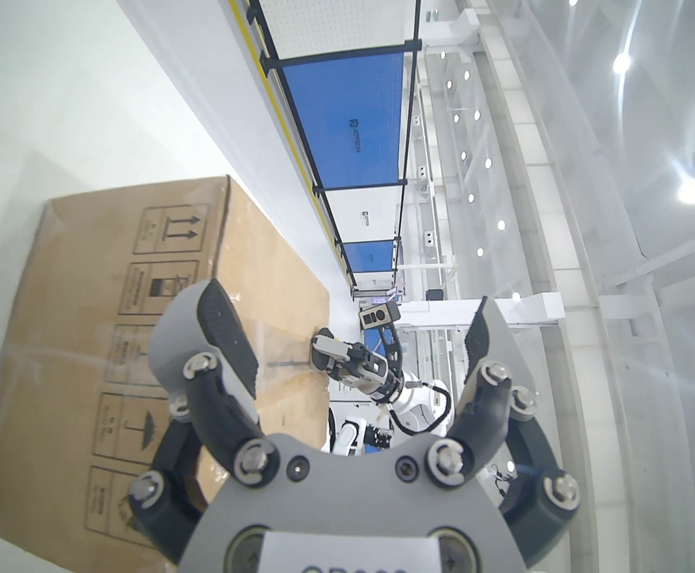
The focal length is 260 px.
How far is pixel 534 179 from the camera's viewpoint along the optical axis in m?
4.47

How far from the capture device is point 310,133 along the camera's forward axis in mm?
2438

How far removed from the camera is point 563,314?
403.6cm

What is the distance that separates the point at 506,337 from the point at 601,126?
5.38 meters

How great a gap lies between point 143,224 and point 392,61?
7.802 ft

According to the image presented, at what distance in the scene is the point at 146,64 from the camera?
0.27m

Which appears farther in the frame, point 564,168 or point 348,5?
point 564,168

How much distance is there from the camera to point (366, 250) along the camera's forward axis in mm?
4598

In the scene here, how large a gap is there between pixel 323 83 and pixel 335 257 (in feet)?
8.74

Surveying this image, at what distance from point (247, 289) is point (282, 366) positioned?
0.09 meters

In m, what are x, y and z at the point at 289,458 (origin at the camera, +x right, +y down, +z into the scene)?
(-0.016, 0.042, 0.062)

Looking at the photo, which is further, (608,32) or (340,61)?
(608,32)

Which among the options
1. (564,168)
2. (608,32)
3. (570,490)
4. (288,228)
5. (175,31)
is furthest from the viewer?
(564,168)

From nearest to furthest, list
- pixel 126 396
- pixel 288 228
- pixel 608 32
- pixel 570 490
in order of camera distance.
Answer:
1. pixel 570 490
2. pixel 126 396
3. pixel 288 228
4. pixel 608 32

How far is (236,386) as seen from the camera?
0.08 m

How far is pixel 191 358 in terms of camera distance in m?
0.07

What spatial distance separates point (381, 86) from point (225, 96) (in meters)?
1.23

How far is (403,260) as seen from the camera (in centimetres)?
638.6

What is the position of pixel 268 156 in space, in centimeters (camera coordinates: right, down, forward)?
(-66.9, -102.0, 199.7)

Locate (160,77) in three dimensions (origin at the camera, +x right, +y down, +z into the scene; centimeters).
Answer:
(-23.1, -25.0, 28.9)

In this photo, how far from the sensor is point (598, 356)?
3854mm

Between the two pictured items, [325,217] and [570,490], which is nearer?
[570,490]

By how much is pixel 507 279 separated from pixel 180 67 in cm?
559.5
